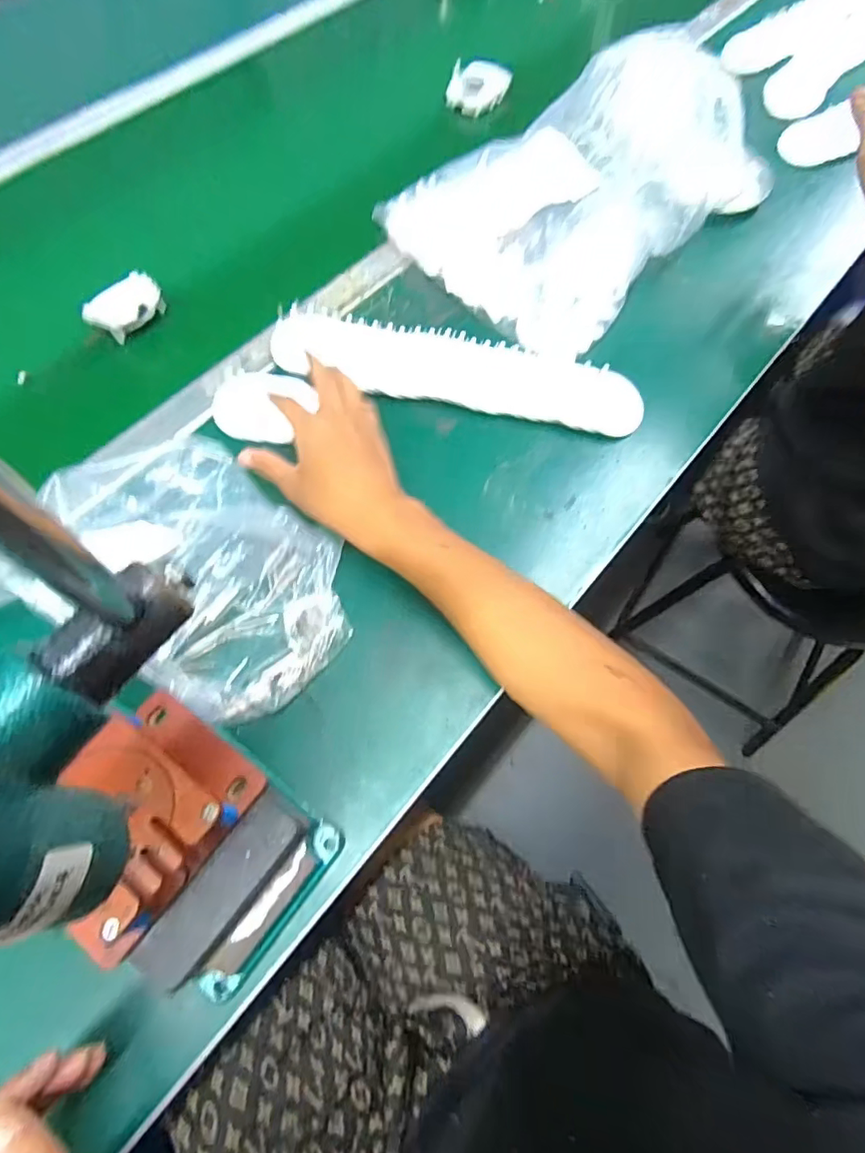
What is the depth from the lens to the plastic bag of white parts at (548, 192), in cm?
55.3
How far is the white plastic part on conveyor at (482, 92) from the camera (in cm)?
69.4
